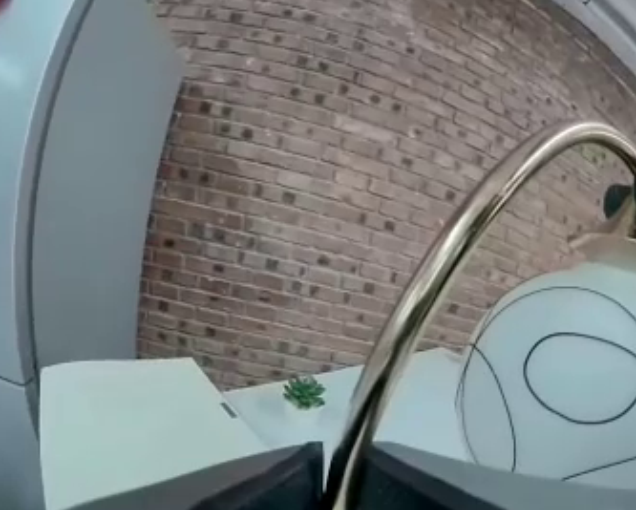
The estimated depth of the point at (279, 138) from the camera is 96.5 cm.
The photo places the point at (321, 149) at a depth of 98.3 cm.
Measured from the camera, the point at (442, 398) is 65.6 cm away.
The camera sees the point at (308, 83) at a depth of 95.1 cm.
Between the point at (256, 277) and the point at (119, 474), the object deeper in the scene is the point at (256, 277).
Measured point to point, the point at (308, 83) and the point at (321, 149) are 24.1 cm apart.
Relative to the camera, the point at (230, 123) sits at a depth of 94.4 cm.
